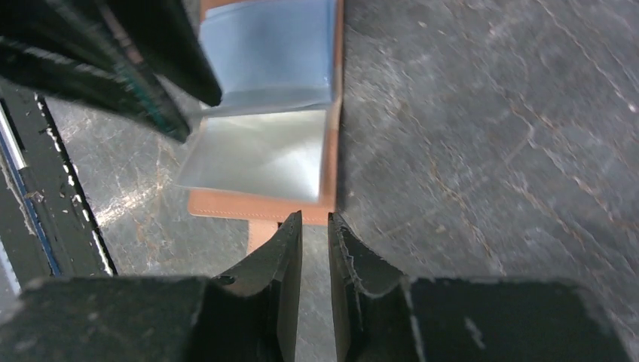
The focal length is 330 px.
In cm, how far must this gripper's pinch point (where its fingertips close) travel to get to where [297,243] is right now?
4.0

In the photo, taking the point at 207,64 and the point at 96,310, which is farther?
the point at 207,64

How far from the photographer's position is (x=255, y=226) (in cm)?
23.1

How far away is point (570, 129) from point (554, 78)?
2.8 cm

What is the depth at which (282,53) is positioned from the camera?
201 millimetres

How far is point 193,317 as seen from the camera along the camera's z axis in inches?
1.23

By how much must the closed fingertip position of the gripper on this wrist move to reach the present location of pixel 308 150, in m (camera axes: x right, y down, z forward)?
(-0.004, -0.036, 0.054)

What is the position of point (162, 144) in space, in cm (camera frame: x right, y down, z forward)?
(-12.1, -2.9, 25.3)

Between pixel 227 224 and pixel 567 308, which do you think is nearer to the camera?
pixel 567 308

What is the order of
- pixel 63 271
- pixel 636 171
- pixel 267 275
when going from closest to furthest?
1. pixel 267 275
2. pixel 636 171
3. pixel 63 271

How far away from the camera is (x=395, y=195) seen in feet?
0.662

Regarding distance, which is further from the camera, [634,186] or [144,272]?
[144,272]

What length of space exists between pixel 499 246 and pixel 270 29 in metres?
0.188

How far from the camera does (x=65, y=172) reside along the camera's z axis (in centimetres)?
28.7

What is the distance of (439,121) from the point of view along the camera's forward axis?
0.624 ft

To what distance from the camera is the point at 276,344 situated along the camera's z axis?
61 mm

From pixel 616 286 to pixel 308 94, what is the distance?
198 millimetres

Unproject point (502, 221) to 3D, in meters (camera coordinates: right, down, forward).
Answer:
(0.105, 0.022, 0.184)

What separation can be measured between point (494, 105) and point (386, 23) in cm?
7.9

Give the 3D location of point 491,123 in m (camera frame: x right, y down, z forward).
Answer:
(0.098, -0.033, 0.182)

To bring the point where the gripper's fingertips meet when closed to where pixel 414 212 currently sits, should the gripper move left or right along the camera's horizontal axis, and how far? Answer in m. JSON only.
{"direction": "right", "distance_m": 0.061}

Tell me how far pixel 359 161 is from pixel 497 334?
0.179 metres

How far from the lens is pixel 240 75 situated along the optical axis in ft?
0.695

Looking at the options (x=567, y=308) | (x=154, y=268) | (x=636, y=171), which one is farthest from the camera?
(x=154, y=268)

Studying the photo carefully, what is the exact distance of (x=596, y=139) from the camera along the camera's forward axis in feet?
0.550

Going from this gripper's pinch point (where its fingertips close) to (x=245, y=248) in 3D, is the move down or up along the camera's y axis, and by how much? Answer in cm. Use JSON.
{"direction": "down", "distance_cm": 3.2}

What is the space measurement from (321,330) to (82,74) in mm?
201
